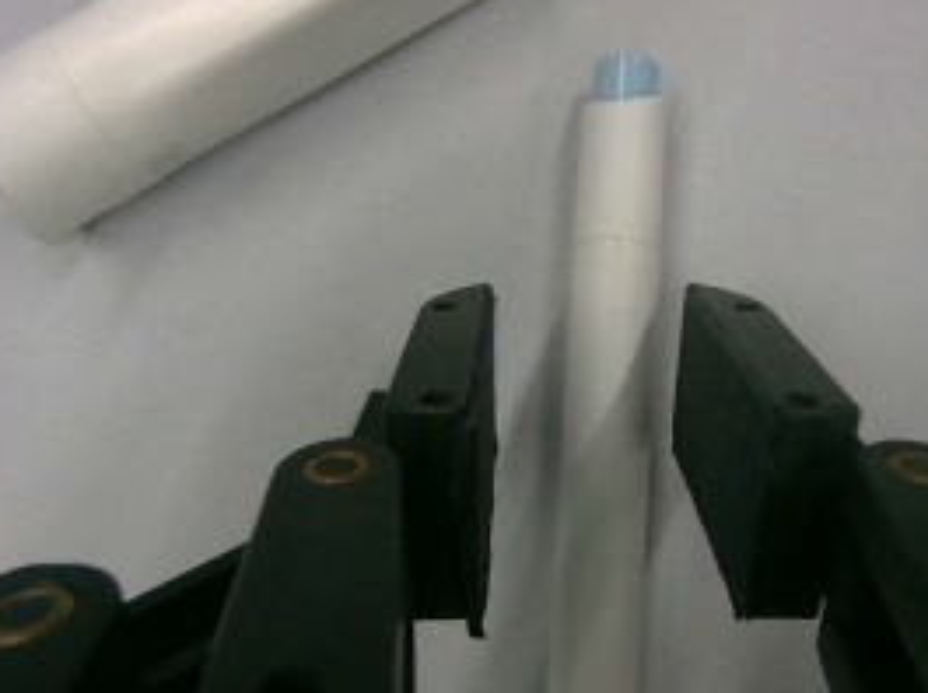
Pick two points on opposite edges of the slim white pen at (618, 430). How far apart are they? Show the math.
Real size ≈ 1.3 cm
Edge pixels: (563, 427), (654, 432)
Size in pixels = sqrt((654 - 563)^2 + (432 - 427)^2) = 91 px
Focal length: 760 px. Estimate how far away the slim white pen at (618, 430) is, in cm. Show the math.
Depth = focal length * real size / size in pixels = 760 * 1.3 / 91 = 10.9 cm
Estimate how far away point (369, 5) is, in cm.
11.1
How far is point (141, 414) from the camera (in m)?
0.122
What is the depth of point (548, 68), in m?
0.124
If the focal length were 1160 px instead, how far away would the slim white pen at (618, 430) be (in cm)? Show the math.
Depth = focal length * real size / size in pixels = 1160 * 1.3 / 91 = 16.6 cm
